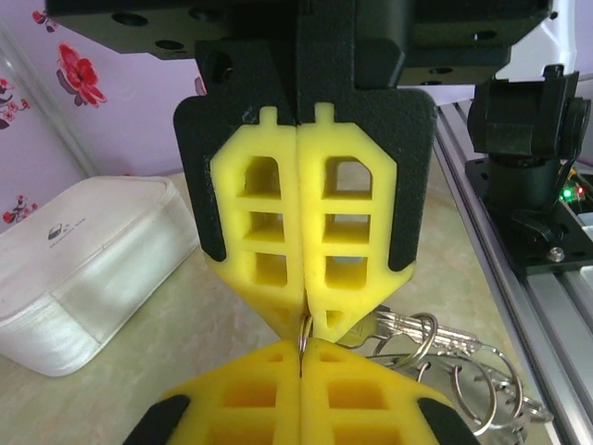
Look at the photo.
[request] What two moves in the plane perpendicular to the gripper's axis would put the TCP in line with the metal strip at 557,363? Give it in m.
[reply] It's 0.187 m right and 0.146 m down in the gripper's frame.
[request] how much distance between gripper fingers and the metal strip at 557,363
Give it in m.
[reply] Distance from the fingertips to the metal strip at 557,363: 0.264 m.
